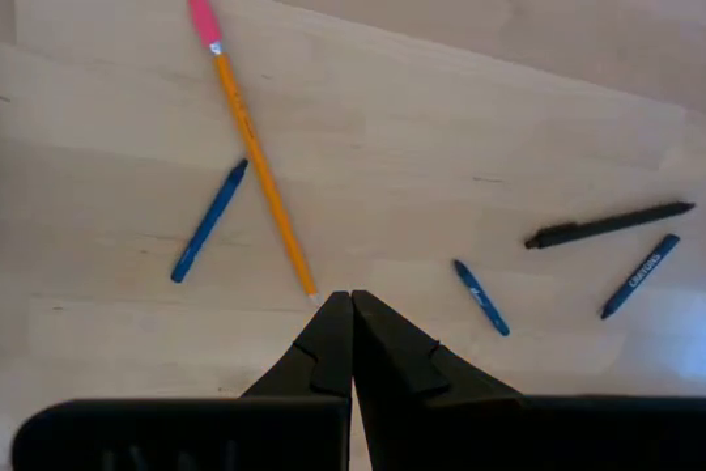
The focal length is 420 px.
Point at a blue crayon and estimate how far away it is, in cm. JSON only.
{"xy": [667, 244], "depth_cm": 34.7}
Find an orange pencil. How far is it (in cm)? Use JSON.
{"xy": [205, 21], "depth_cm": 21.8}
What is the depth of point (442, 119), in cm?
26.8
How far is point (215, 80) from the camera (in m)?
0.233
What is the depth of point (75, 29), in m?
0.211
